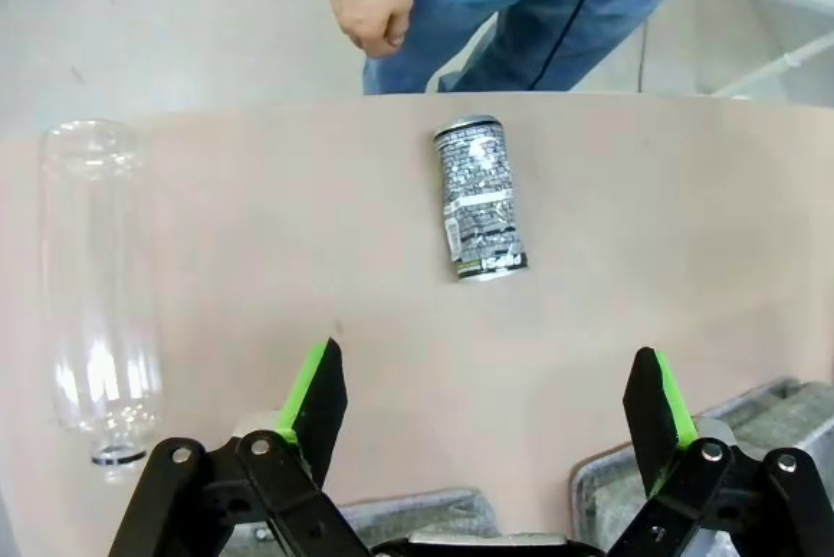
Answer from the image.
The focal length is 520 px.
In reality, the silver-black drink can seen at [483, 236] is 48 millimeters wide.
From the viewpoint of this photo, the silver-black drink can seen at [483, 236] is 352 millimeters away.
